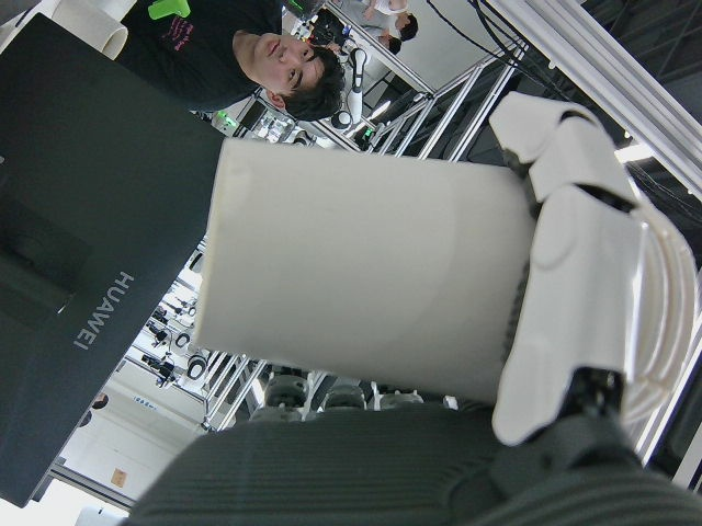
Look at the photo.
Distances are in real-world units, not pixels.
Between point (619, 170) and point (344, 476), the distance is 0.073m.
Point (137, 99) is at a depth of 0.625m.
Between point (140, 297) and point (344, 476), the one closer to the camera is point (344, 476).
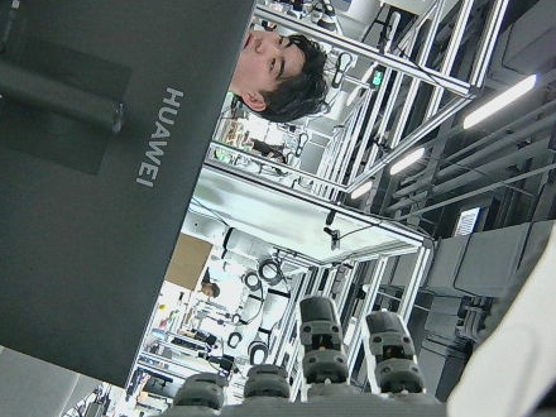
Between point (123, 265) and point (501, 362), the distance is 0.561m.
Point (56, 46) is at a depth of 0.629m.
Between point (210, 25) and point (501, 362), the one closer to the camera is point (501, 362).
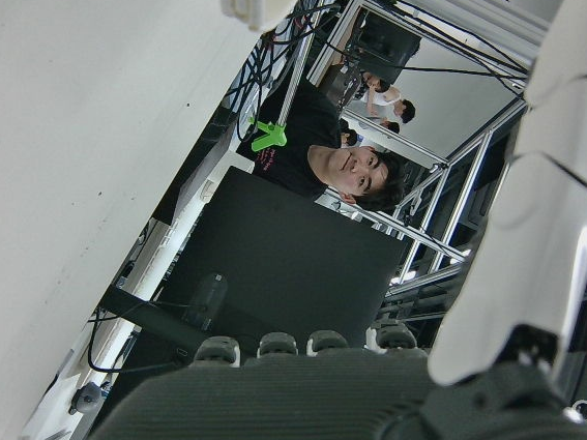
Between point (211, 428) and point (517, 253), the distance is 0.061m.
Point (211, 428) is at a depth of 0.085m.
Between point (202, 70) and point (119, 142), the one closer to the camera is point (119, 142).
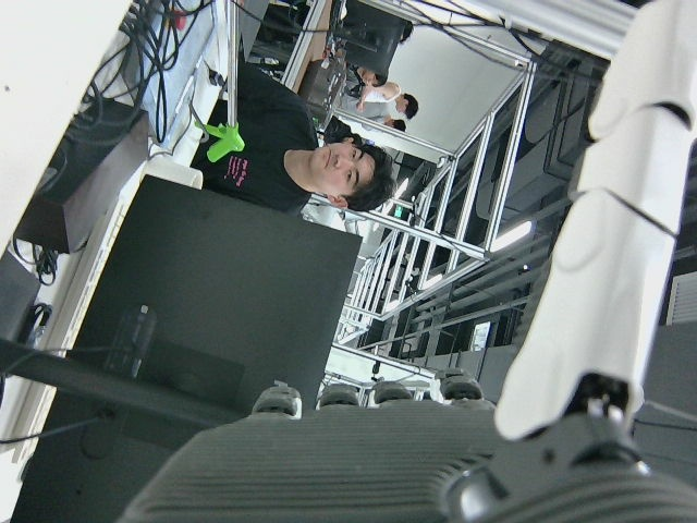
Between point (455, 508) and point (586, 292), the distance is 0.043m.
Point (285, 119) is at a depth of 1.495m.
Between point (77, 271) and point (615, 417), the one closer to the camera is point (615, 417).
